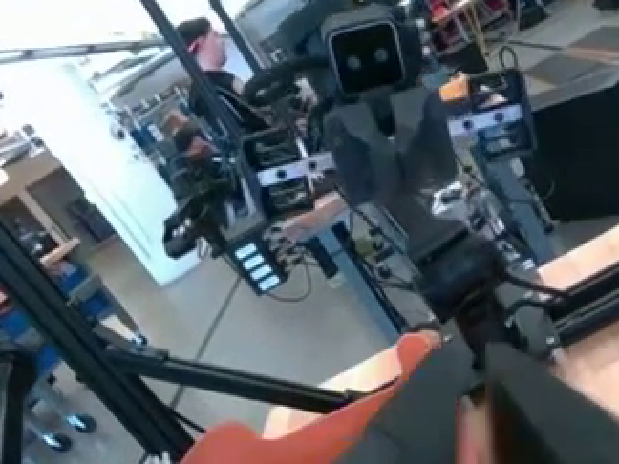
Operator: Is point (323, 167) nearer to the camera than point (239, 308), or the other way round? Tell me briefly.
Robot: Point (323, 167) is in front.
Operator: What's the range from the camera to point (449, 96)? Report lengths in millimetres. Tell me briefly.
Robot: 388 millimeters.
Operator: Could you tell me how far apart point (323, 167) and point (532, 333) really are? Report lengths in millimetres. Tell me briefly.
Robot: The distance is about 315 millimeters.
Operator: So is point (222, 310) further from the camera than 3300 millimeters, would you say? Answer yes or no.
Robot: yes
